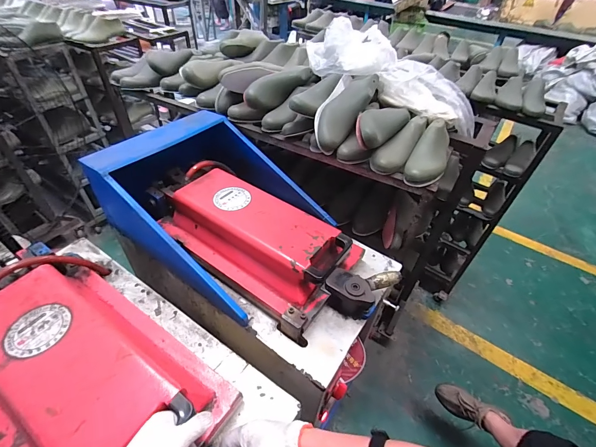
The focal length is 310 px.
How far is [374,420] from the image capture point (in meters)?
1.358

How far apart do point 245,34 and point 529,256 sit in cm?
229.0

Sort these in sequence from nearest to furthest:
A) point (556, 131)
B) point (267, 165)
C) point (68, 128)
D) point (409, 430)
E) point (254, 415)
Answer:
1. point (254, 415)
2. point (267, 165)
3. point (556, 131)
4. point (409, 430)
5. point (68, 128)

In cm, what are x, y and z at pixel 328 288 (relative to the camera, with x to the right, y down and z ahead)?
(6.9, 15.0, 71.4)

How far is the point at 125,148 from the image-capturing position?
2.691 feet

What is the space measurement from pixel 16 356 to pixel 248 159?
2.284 feet

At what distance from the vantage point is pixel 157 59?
1054 mm

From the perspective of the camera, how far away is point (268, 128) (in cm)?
92.7

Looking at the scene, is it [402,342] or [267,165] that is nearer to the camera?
[267,165]

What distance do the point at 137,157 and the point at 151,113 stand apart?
54.01 inches

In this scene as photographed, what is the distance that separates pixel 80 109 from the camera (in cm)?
166.5

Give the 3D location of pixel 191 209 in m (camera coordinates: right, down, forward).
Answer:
(-0.268, -0.034, 0.783)

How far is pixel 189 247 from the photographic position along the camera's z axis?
806 mm

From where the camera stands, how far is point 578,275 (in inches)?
81.33

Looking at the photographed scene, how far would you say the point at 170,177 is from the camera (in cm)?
89.9

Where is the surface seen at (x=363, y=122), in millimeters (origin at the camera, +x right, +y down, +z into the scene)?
(162, -251, 771)

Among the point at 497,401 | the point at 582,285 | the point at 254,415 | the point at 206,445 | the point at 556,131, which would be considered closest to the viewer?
the point at 206,445

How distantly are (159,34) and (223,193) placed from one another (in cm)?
146.1

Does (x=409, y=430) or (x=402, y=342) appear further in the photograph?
(x=402, y=342)

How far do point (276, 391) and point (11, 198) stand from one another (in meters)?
1.780

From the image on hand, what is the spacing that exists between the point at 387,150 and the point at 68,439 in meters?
0.824

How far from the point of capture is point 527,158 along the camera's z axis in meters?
1.354

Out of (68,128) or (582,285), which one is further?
(582,285)
